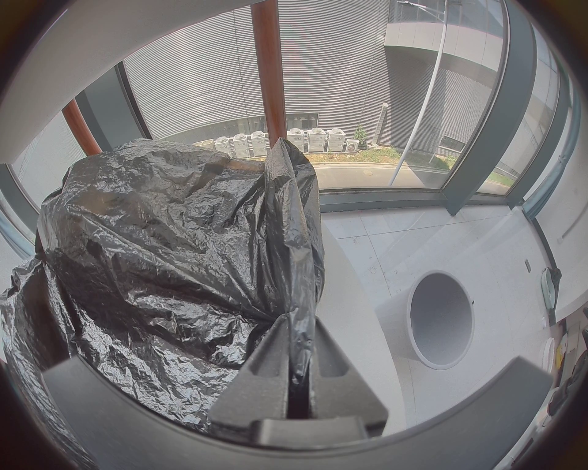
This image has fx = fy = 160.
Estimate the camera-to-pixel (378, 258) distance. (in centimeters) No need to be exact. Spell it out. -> fifty-six centimetres
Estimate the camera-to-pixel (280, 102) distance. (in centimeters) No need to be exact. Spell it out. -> sixteen centimetres
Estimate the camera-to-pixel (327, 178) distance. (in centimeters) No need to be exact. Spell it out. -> sixty-one centimetres
